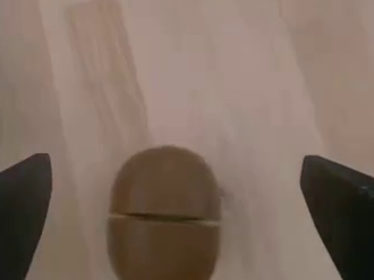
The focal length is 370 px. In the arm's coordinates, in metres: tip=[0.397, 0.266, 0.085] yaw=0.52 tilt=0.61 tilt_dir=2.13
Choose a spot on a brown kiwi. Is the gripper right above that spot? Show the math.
Brown kiwi: at (164, 220)
Going straight down, the gripper lands at: (177, 183)
Gap right in the picture ≈ -0.004 m
Gap up in the picture ≈ -0.016 m
Picture right, in the arm's axes = (cos(yaw), sin(yaw)) = (cos(0.52), sin(0.52)) = (0.868, 0.497)
Picture up, in the arm's axes = (-sin(yaw), cos(yaw)) = (-0.497, 0.868)
Move = gap right · picture right + gap up · picture up = -0.004 · (0.868, 0.497) + (-0.016) · (-0.497, 0.868) = (0.004, -0.016) m
Target = tip + move = (0.397, 0.266) + (0.004, -0.016) = (0.401, 0.250) m
Distance to move = √(0.004² + (-0.016)²) = 0.016 m
Lined up (within 0.02 m)? 0.016 < 0.02, so yes
